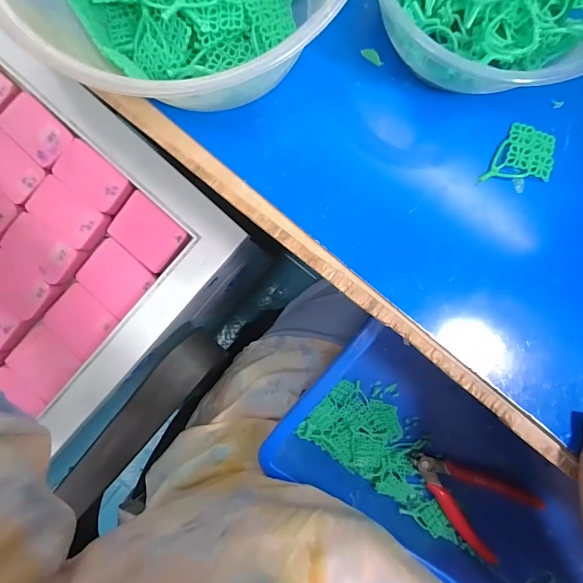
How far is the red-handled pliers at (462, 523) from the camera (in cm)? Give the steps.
Edge pixels: (412, 458), (543, 507)
Actual size across the view: about 13.1 cm
Apparent size = sqrt((543 - 412)^2 + (507 - 458)^2) = 140 px
Focal length: about 400 px
Distance from the camera = focal length * actual size / apparent size = 400 * 13.1 / 140 = 37.4 cm
